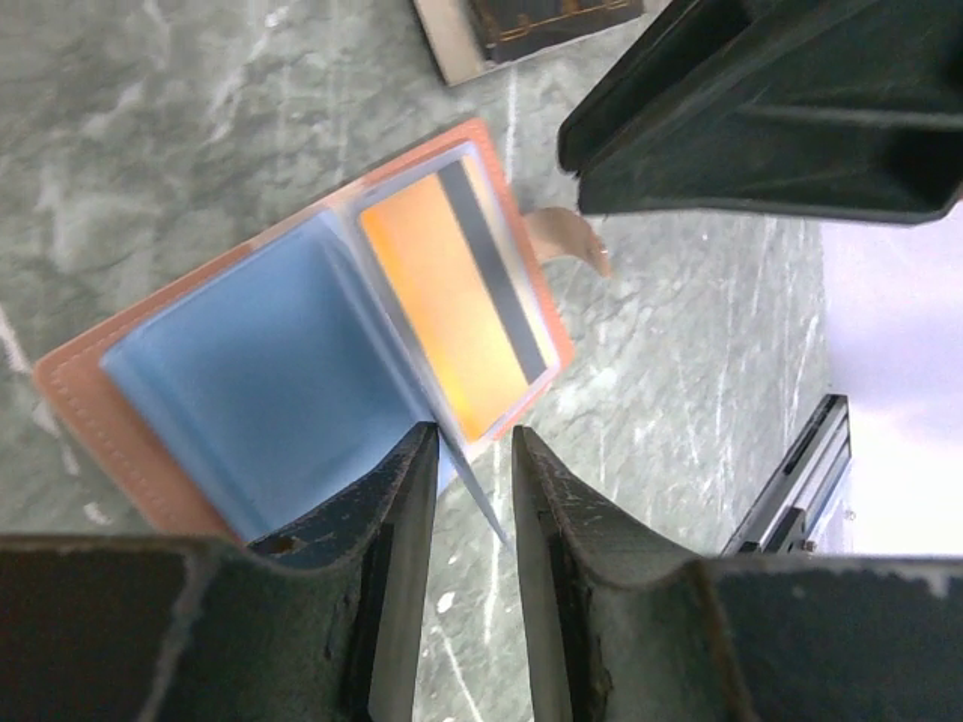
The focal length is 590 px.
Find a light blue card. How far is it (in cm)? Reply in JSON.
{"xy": [255, 378], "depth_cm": 15.0}
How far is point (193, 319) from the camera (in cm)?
13.8
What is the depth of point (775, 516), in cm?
48.0
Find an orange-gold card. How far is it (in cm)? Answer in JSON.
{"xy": [452, 301], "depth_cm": 19.8}
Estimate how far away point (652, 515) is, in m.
0.327
